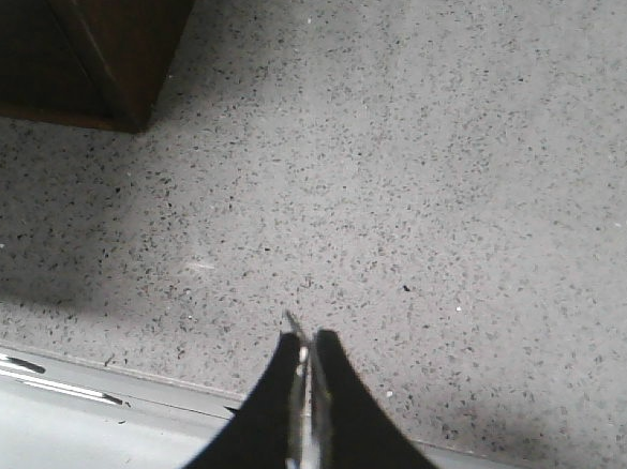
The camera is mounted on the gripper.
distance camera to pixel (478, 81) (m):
0.31
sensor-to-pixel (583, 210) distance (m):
0.27
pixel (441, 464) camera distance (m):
0.23
